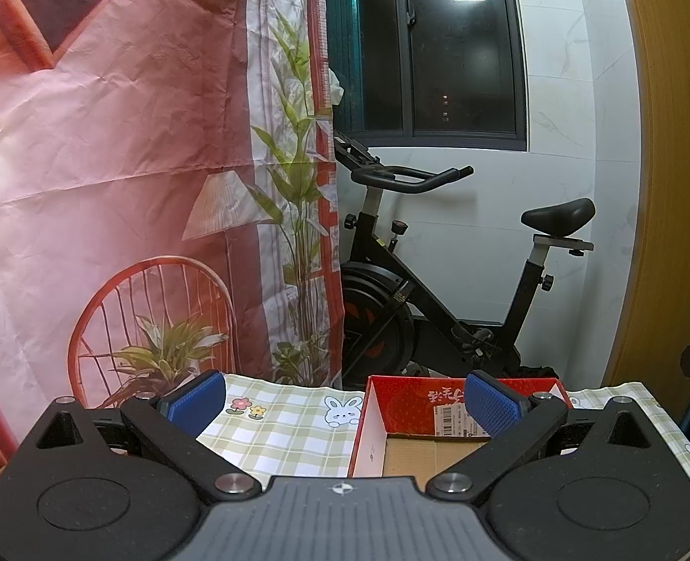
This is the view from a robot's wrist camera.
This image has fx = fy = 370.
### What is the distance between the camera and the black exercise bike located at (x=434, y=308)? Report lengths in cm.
124.9

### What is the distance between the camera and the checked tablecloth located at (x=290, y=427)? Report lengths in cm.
62.3

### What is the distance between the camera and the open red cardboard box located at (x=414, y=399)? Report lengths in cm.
55.1

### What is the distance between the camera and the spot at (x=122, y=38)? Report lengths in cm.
42.2

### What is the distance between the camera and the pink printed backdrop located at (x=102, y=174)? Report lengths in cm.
46.1

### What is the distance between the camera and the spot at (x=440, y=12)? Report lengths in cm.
127.5

